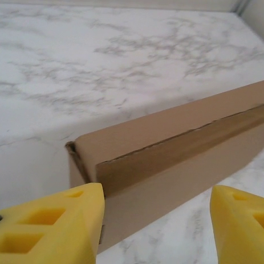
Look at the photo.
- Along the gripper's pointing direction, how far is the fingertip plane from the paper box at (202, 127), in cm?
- 7.9 cm.
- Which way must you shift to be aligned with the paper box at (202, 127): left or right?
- Right.
